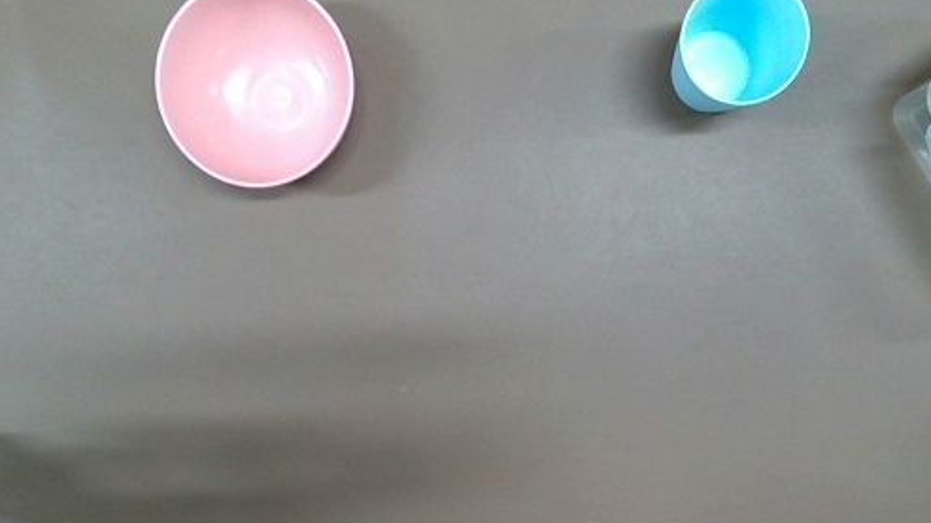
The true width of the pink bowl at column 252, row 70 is 13.1 cm.
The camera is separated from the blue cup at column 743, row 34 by 49.1 cm.
